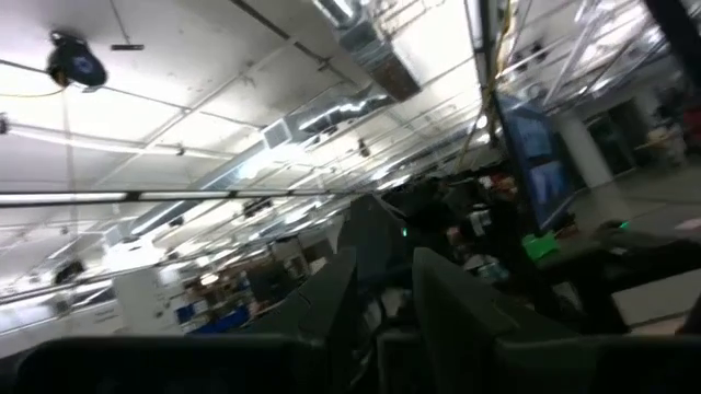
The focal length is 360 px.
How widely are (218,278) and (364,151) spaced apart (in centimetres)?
252.5

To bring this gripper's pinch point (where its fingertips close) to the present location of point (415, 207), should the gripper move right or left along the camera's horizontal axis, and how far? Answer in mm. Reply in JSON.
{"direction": "right", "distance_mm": 54}

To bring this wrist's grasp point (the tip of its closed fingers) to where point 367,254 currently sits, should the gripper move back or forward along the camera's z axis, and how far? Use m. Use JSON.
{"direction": "forward", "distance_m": 0.184}

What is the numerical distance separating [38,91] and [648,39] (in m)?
5.75

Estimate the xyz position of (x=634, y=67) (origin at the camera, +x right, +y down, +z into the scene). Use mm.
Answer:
(3306, -1562, 4123)

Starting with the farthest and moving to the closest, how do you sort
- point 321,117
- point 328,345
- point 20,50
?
point 321,117 → point 20,50 → point 328,345

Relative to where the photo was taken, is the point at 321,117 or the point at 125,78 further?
the point at 321,117

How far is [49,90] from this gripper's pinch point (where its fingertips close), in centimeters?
274.3

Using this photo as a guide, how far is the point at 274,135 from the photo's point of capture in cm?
325.9

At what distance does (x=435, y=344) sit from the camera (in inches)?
3.37

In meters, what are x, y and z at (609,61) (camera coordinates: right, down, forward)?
(3.116, -1.684, 4.268)

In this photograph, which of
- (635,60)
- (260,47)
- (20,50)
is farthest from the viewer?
(635,60)

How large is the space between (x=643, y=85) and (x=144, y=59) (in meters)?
5.08

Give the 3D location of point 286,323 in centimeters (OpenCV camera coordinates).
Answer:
(-1.2, 2.1, 6.1)

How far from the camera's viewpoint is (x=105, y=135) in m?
2.58

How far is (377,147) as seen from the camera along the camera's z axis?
4793 mm

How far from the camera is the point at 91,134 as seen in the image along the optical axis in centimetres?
250.6

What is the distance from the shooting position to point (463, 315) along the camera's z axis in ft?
0.23

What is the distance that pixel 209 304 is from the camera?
4.43 meters

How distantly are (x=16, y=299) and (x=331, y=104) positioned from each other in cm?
400.7

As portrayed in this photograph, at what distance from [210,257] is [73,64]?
3.32m

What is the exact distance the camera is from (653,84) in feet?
13.29

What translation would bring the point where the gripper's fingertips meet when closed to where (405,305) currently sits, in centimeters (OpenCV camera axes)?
(3.4, 7.1, 19.3)

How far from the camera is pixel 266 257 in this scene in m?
4.56

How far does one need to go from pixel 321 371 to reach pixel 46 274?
546.4cm

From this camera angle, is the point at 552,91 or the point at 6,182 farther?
the point at 552,91

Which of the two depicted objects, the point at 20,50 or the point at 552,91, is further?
the point at 552,91
